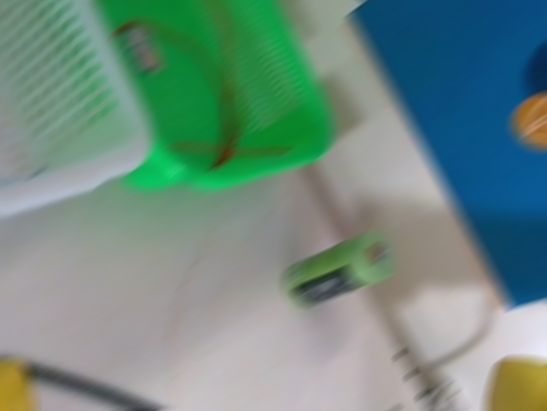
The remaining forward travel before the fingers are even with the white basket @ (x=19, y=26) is 36.1 centimetres.
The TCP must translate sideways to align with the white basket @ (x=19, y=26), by 18.6 centimetres left.
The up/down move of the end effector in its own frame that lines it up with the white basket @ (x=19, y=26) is 0.6 centimetres up.
